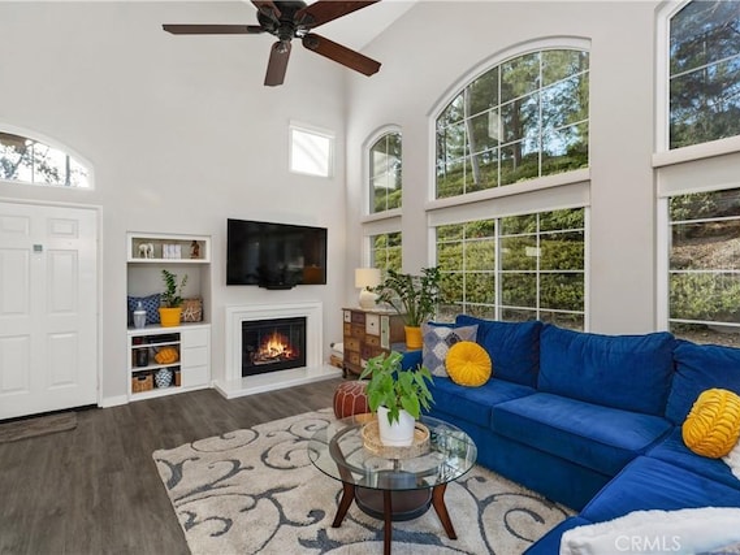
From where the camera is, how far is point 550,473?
2303 mm

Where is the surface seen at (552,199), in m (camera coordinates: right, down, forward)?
(1.64, -0.70, 3.41)

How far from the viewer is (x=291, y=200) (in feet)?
17.9

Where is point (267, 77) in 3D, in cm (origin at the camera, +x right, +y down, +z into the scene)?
(-92, -180, 343)

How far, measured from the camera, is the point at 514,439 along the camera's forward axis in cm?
248

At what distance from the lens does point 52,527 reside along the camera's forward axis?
84.7 inches

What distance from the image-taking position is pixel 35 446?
315 centimetres

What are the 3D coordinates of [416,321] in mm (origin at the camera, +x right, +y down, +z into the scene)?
(534, 503, 4331)

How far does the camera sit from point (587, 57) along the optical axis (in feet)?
10.6

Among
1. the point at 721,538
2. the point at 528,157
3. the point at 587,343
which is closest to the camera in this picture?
the point at 721,538

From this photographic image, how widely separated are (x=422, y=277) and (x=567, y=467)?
8.97 ft

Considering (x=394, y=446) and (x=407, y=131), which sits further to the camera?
(x=407, y=131)

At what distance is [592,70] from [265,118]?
390 centimetres

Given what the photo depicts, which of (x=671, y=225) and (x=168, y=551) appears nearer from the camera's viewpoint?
(x=168, y=551)

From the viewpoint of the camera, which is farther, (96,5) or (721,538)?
(96,5)

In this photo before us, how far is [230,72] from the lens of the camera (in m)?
4.93

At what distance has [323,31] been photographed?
5.28 metres

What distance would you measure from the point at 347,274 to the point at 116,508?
163 inches

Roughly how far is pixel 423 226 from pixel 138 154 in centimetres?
339

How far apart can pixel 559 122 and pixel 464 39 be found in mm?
1552

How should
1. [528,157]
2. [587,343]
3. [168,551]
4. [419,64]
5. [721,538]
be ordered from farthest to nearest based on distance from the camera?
[419,64] → [528,157] → [587,343] → [168,551] → [721,538]

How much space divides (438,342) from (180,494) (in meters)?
2.18

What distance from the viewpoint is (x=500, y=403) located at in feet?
8.64
